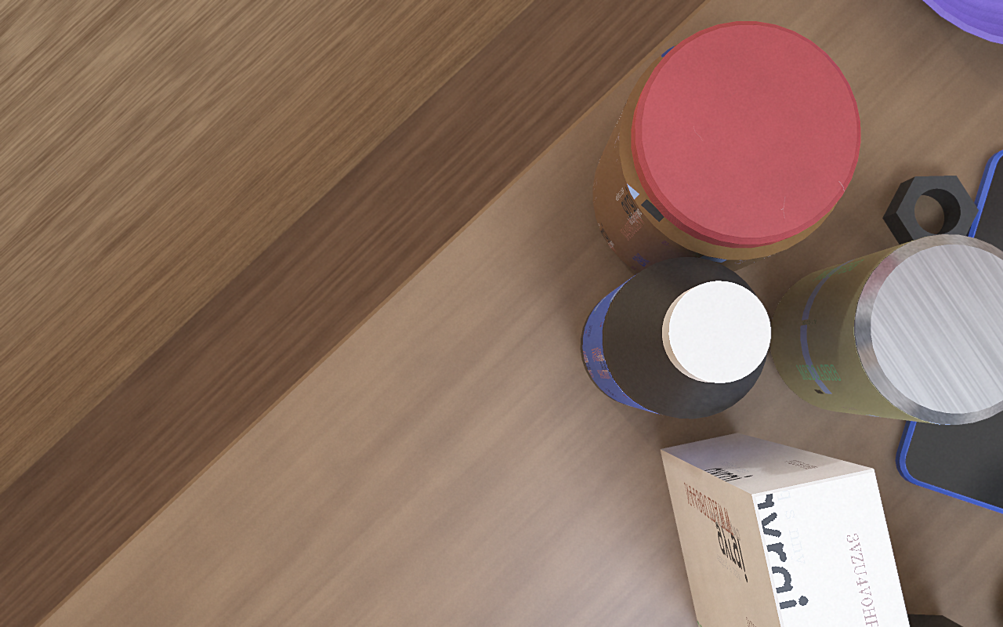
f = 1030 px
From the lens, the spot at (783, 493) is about 11.7 inches away.
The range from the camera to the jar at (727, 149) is 13.6 inches.
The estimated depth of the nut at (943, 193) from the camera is 18.4 inches.
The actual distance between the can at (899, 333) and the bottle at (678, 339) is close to 3.8 inches.
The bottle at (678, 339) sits 11.9 inches from the camera.
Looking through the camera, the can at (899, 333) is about 13.9 inches away.
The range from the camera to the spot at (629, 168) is 14.3 inches.
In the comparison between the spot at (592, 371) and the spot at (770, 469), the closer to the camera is the spot at (770, 469).
